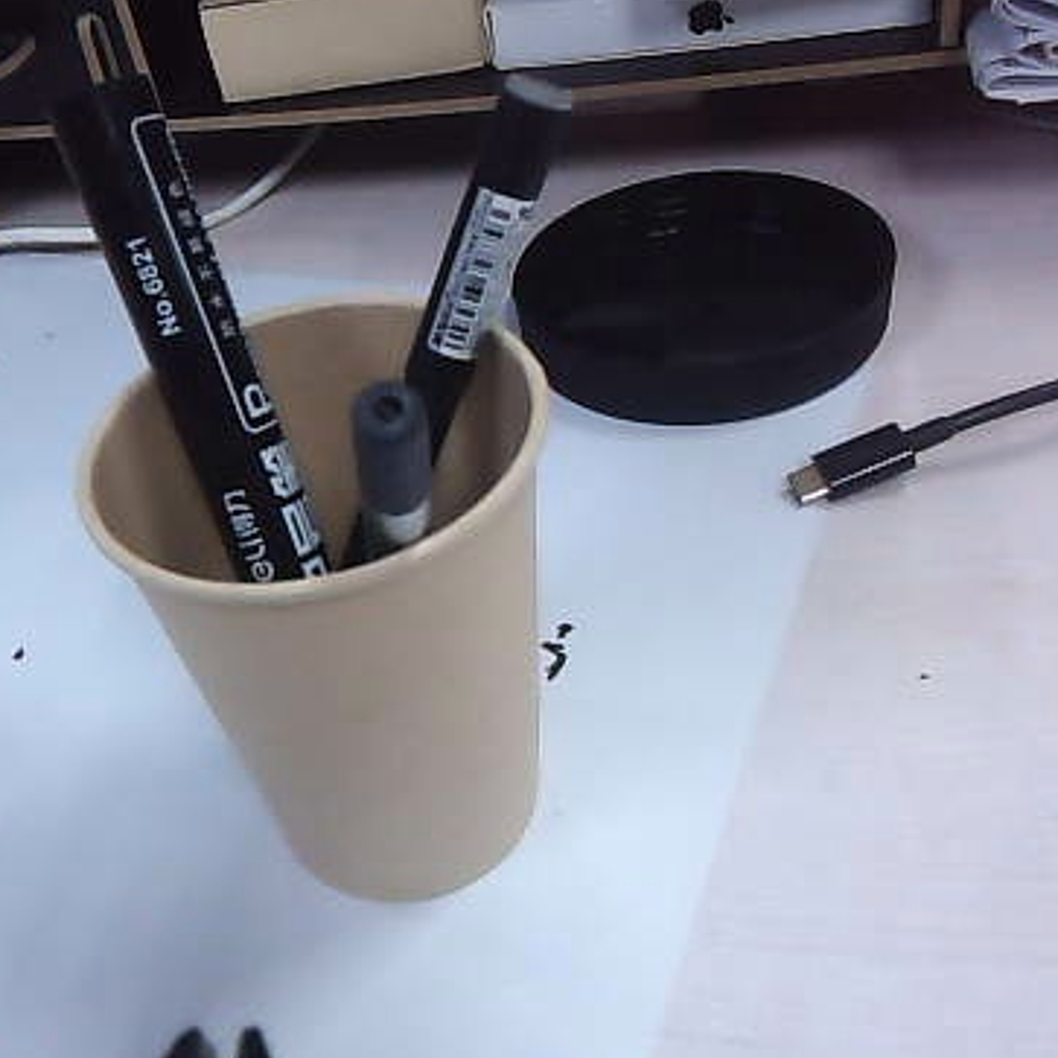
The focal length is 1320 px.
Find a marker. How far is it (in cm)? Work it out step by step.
Location: (115, 129)
Opposite edges: (132, 323), (226, 285)
Span in pixels = √((226 - 132)² + (323 - 285)²) = 101 px
Real span ≈ 1.7 cm
Distance = focal length · real span / span in pixels = 1320 · 1.7 / 101 = 22.2 cm
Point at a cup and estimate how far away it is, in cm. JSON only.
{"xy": [374, 689], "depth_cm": 20.0}
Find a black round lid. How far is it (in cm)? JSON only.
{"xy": [703, 295], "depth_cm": 36.9}
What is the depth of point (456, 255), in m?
0.21
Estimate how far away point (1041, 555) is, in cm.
28.1
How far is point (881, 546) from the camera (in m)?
0.29
